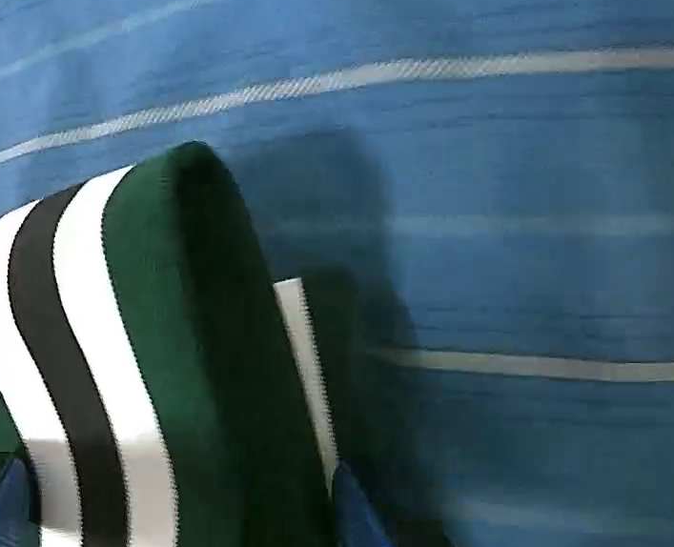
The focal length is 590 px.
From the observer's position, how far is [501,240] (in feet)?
0.434

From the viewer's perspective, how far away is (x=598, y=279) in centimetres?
12.7

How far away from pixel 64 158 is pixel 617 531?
7.28 inches

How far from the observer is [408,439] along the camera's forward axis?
13.8 cm

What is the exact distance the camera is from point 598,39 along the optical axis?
123 millimetres

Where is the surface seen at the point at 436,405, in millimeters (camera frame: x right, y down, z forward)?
(24, 30, 136)

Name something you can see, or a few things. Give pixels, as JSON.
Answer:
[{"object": "striped band", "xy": [87, 333]}]

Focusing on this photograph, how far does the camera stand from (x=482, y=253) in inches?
5.26

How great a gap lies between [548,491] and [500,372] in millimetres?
32

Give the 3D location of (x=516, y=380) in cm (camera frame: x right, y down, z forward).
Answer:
(4.3, 2.4, 13.2)

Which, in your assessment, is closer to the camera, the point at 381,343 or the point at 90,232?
the point at 90,232

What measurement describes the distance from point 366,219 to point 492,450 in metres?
0.062

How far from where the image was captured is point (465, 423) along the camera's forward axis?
135 mm

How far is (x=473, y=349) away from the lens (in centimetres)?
13.4

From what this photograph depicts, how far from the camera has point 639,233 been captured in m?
0.124

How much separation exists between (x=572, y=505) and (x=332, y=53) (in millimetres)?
124
